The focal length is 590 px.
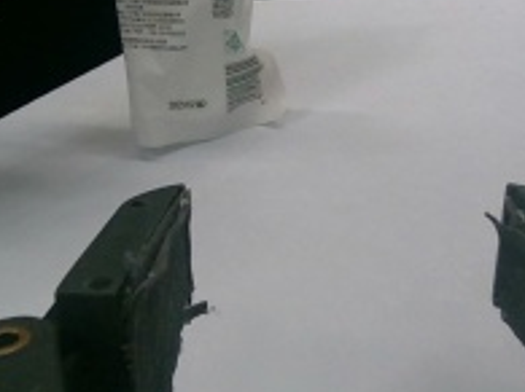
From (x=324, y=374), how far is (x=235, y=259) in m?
0.072

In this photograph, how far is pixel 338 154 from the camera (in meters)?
0.288

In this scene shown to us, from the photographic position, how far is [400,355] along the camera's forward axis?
0.178 m

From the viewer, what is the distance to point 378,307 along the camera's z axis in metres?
0.196

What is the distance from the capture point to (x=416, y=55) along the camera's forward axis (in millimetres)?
375

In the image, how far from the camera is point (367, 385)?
17.1 centimetres

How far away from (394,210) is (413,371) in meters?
0.083

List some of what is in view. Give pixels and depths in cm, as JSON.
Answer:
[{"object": "pouch", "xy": [197, 46], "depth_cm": 30.8}]

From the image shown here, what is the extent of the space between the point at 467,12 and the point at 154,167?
263 millimetres

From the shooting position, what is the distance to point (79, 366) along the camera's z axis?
0.072 metres

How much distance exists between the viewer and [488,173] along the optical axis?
247 millimetres

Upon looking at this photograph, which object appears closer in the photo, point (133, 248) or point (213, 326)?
point (133, 248)

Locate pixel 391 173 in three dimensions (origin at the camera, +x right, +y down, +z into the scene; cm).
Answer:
(5.9, -1.0, 26.4)

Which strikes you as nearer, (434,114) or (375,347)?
(375,347)

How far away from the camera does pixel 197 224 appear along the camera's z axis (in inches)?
10.39

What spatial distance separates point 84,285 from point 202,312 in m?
0.145

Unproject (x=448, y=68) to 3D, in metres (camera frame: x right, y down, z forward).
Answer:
(0.112, -0.077, 0.346)
